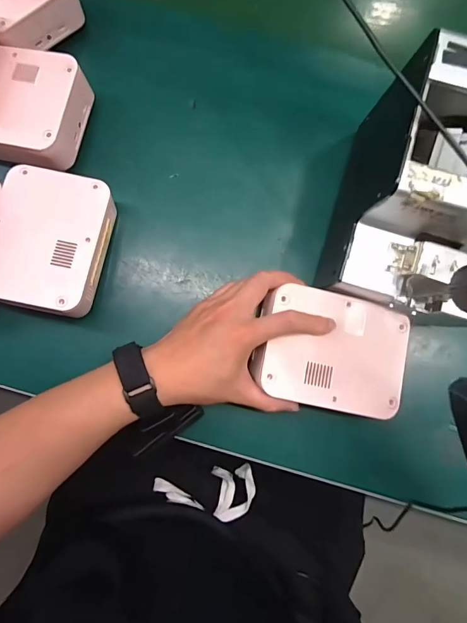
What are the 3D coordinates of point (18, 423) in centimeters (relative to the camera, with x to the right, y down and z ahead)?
(-17.6, 9.1, 30.6)

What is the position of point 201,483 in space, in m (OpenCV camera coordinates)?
(-0.040, 0.207, 0.476)

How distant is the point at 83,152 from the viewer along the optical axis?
376 millimetres

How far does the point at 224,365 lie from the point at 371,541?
1178mm

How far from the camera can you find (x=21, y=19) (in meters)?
0.336

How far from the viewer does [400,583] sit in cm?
117.2

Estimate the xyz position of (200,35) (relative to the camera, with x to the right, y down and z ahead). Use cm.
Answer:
(-3.8, -31.0, 41.2)

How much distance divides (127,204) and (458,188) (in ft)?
0.961

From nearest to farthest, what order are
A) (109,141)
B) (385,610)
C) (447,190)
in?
(447,190) → (109,141) → (385,610)

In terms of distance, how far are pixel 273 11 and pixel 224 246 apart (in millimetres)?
274

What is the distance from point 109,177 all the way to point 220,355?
0.739ft

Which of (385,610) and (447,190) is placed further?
(385,610)

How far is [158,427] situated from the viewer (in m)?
0.339

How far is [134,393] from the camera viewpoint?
30.9 centimetres

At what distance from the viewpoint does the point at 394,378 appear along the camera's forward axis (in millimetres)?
355

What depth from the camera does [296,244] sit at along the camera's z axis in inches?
15.71

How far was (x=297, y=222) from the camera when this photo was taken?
402 mm

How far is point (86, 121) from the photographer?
0.374 m

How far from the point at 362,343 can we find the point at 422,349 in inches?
3.71

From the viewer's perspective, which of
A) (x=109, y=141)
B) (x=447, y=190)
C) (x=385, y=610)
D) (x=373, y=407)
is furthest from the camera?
(x=385, y=610)

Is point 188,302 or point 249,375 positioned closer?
point 249,375

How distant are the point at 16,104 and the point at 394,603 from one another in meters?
1.452

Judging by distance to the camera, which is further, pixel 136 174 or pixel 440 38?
pixel 136 174
